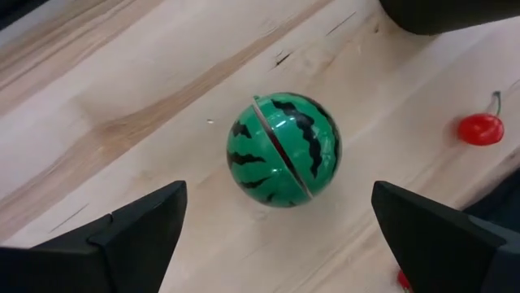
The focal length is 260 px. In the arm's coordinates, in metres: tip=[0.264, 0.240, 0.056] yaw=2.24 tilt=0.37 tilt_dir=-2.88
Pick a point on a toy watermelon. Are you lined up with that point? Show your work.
Toy watermelon: at (283, 150)
Where the gripper would land: (278, 189)
Offset right in the picture ≈ 0.001 m
Offset up in the picture ≈ 0.019 m
Picture right, in the arm's axes = (cos(yaw), sin(yaw)) = (cos(2.24), sin(2.24)) = (-0.620, 0.784)
Picture up, in the arm's axes = (-sin(yaw), cos(yaw)) = (-0.784, -0.620)
Move = offset right × picture right + offset up × picture up = 0.001 × (-0.620, 0.784) + 0.019 × (-0.784, -0.620) = (-0.016, -0.011) m
Goal = tip + move = (0.264, 0.240) + (-0.016, -0.011) = (0.248, 0.229) m
Distance to move = √((-0.016)² + (-0.011)²) = 0.019 m
Lined up (within 0.02 m)? 0.019 < 0.02, so yes
